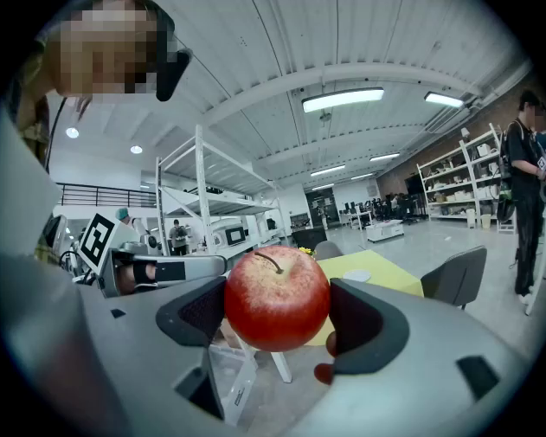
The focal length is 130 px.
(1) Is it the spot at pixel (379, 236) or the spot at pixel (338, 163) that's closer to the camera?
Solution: spot at pixel (379, 236)
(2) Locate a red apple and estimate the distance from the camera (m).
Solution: (277, 297), 0.07 m
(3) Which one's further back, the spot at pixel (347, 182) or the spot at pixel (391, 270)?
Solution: spot at pixel (347, 182)
